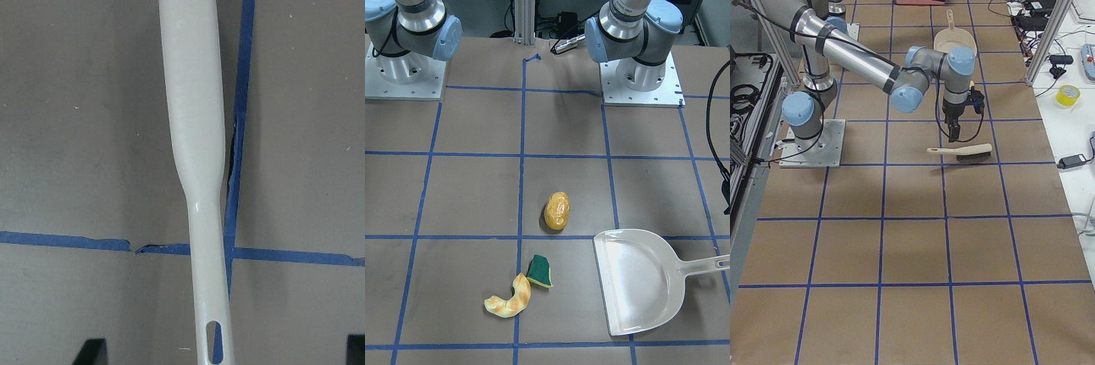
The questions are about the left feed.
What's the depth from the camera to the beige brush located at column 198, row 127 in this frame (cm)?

26.8 cm

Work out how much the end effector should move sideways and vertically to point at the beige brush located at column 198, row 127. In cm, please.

1.1 cm left / 10.0 cm up

